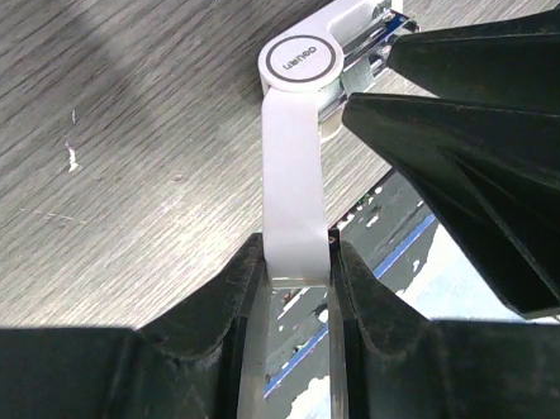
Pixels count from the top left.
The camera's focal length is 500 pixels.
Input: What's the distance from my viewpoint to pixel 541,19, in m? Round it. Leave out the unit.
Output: 0.12
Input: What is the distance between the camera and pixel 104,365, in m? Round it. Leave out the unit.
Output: 0.03
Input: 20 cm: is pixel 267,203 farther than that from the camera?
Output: no
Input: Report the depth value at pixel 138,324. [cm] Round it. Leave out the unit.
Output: 19
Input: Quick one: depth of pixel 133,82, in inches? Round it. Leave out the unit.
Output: 5
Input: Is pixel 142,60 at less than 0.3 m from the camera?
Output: yes
